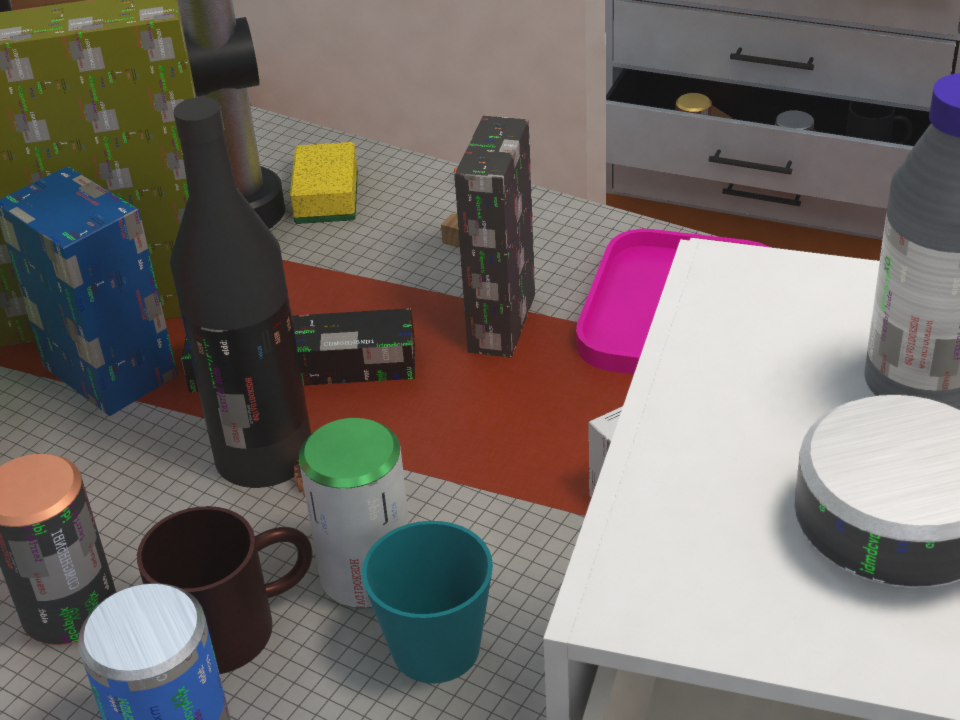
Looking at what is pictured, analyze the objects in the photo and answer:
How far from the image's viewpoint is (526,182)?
1208 mm

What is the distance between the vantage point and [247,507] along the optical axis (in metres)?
1.115

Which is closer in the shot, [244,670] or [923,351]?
[923,351]

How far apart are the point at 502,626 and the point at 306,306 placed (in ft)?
1.318

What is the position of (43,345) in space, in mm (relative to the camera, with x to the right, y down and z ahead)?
(-355, -12, 1230)

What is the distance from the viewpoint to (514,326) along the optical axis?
1.227 metres

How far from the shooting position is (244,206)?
101.3 centimetres

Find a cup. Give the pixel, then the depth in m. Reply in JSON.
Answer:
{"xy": [429, 585], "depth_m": 1.007}

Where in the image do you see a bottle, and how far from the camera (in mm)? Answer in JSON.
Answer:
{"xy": [235, 313], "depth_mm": 1027}

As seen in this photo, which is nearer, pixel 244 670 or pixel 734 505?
pixel 734 505

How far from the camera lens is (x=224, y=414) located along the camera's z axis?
108.8 centimetres

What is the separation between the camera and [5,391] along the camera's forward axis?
123.5 centimetres

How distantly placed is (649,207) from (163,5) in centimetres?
198.4

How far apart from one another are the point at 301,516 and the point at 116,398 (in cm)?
20.2

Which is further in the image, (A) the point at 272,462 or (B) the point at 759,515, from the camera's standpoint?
(A) the point at 272,462

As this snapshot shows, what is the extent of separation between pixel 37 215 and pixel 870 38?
189.4cm

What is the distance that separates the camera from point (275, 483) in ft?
3.708

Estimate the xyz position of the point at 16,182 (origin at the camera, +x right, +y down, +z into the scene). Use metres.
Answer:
(-0.365, -0.140, 1.189)

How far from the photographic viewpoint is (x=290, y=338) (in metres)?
1.077
